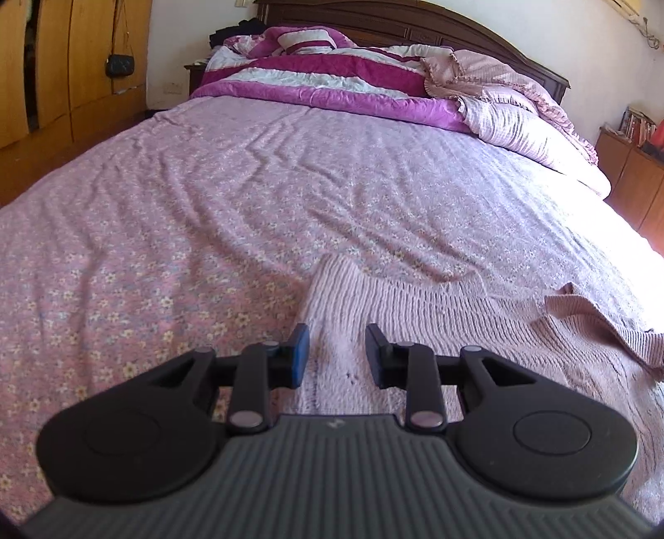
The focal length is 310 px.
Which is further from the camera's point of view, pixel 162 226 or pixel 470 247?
pixel 470 247

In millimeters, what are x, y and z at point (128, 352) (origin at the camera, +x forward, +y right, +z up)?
(167, -141, -65)

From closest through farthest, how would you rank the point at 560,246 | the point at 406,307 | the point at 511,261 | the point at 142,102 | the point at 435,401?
the point at 435,401 < the point at 406,307 < the point at 511,261 < the point at 560,246 < the point at 142,102

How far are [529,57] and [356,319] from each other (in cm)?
221.5

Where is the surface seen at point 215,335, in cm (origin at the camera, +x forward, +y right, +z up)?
(19.8, -8.4, -5.5)

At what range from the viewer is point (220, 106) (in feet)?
2.687

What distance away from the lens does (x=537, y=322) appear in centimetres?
23.6

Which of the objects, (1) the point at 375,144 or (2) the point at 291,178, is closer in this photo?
(2) the point at 291,178

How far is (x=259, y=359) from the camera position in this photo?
86 millimetres

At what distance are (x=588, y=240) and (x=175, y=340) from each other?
0.715m

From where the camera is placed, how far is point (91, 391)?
0.135 meters

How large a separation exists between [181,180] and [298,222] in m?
0.191

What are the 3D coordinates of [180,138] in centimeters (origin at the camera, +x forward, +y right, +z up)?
(54.2, -32.0, 24.2)

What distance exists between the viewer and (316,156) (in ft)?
1.788

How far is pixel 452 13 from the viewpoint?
4.318ft

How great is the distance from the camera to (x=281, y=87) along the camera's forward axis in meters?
0.970

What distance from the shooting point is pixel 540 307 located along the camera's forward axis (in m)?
0.265

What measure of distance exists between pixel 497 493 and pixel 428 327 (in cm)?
18.7

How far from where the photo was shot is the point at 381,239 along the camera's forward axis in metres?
0.329

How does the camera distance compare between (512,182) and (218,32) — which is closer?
(512,182)

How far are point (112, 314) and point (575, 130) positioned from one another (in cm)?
260.0

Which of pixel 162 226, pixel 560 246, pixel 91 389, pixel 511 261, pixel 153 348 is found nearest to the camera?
pixel 91 389

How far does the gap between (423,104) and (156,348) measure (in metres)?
1.024
